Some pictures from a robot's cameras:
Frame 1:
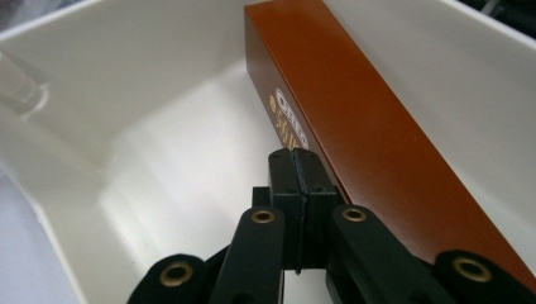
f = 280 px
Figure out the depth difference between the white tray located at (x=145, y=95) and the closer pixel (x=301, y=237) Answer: ~100mm.
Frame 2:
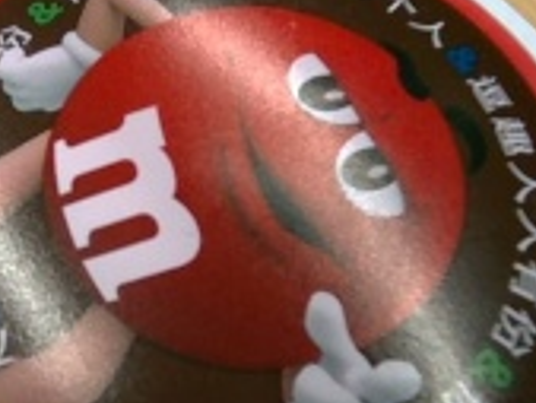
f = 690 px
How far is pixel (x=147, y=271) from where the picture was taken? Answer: ~65mm.
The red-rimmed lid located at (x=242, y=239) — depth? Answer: ~67mm.
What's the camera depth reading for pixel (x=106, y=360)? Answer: ~61mm.
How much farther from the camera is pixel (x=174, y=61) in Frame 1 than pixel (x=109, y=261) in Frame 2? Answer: 111mm.
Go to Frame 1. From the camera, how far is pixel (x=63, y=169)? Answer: ~140mm.
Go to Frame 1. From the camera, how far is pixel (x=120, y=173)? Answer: ~170mm.
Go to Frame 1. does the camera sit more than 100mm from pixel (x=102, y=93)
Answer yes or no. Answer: Yes.
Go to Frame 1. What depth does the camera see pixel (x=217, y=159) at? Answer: ~177mm.
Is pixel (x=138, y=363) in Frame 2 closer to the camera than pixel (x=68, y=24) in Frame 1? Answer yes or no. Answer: Yes.
